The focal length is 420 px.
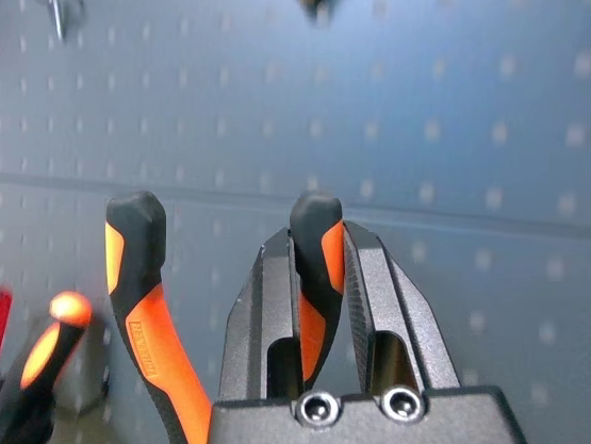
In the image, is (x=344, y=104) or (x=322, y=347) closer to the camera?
(x=322, y=347)

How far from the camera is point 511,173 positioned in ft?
0.516

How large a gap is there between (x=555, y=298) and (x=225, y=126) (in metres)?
0.159

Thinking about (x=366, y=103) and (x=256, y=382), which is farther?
(x=366, y=103)

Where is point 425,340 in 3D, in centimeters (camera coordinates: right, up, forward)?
(2.5, -2.3, 8.0)

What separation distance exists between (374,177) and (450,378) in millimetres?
114

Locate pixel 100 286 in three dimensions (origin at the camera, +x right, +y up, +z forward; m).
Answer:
(-0.116, -0.039, 0.250)

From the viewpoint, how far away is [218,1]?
0.656 feet

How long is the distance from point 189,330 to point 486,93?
0.596 ft

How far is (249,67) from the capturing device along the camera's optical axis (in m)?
0.197

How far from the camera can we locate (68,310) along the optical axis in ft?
0.771

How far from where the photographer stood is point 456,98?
0.163m

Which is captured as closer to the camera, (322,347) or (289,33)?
(322,347)

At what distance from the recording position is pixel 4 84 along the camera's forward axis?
266mm

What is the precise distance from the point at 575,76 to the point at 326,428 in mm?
151

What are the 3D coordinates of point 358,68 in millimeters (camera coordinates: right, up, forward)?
(27, 65, 177)

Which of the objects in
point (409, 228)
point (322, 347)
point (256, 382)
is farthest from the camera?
point (409, 228)

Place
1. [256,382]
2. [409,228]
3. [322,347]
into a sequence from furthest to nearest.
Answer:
[409,228] > [322,347] > [256,382]

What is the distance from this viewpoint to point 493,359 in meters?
0.166

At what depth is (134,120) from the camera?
0.747 ft

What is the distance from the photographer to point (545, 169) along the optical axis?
0.153 metres

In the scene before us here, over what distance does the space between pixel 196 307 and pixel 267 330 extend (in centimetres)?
14.7
